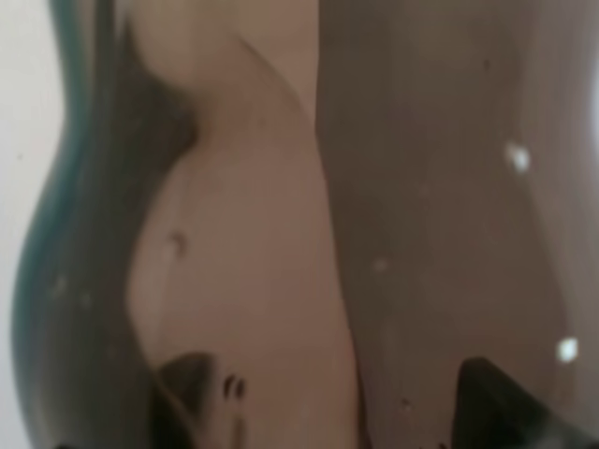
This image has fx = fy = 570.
- Depth reading at pixel (52, 42)?
- 186 millimetres
- Tell me the distance from the viewpoint to pixel (36, 180).
- 190 millimetres
- Distance of pixel (14, 116) from the lens?
- 181 millimetres
